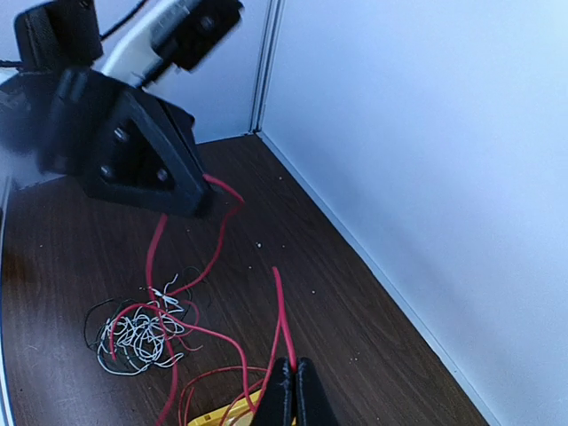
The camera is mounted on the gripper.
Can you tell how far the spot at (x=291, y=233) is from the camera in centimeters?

61.7

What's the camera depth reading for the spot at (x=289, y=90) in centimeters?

71.5

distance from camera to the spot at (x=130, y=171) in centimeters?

13.7

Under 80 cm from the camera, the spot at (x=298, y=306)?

Yes.

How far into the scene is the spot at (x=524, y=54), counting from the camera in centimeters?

26.4

